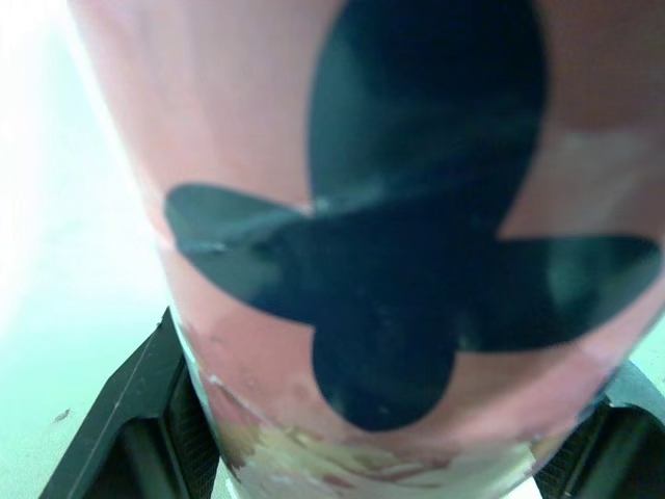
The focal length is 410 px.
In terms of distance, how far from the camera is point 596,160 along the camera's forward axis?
1.95 inches

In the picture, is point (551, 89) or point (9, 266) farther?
point (9, 266)

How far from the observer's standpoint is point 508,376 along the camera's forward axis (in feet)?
0.183

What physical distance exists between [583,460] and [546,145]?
51 millimetres

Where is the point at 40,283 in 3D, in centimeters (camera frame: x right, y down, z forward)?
(-8.8, 1.0, 12.1)

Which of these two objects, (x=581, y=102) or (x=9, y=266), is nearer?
(x=581, y=102)

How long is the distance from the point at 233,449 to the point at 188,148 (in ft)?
0.160

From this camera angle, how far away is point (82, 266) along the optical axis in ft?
0.403

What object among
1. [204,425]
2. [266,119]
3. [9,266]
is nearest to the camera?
[266,119]

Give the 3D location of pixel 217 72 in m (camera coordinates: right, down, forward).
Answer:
(-0.013, -0.020, 0.045)

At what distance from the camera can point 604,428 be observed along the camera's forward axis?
0.203 ft

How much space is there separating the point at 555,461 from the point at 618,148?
0.168 feet

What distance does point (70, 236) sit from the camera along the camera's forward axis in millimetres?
127

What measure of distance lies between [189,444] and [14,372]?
0.077 m

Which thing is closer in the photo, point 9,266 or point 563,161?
point 563,161

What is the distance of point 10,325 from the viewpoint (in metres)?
0.116

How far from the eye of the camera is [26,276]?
122 millimetres

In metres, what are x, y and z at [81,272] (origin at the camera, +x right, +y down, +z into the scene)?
(-0.076, 0.007, 0.122)

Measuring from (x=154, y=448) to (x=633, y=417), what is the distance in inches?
2.80

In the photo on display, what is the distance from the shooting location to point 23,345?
0.113 m

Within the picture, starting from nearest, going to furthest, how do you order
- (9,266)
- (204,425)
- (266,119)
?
1. (266,119)
2. (204,425)
3. (9,266)

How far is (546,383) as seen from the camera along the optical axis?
0.188 ft
